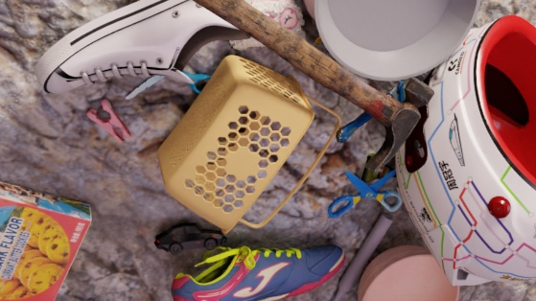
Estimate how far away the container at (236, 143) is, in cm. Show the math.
Endpoints: (292, 77), (195, 214)
True size: about 20.1 cm
Size in the image = sqrt((292 - 195)^2 + (214 - 77)^2) = 168 px
Focal length: about 880 px
Distance from the camera = focal length * true size / size in the image = 880 * 20.1 / 168 = 105.3 cm
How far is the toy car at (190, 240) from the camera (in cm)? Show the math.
Endpoints: (154, 244), (225, 235)
True size: about 9.2 cm
Size in the image = sqrt((225 - 154)^2 + (244 - 235)^2) = 72 px
Distance from the camera = focal length * true size / size in the image = 880 * 9.2 / 72 = 112.4 cm
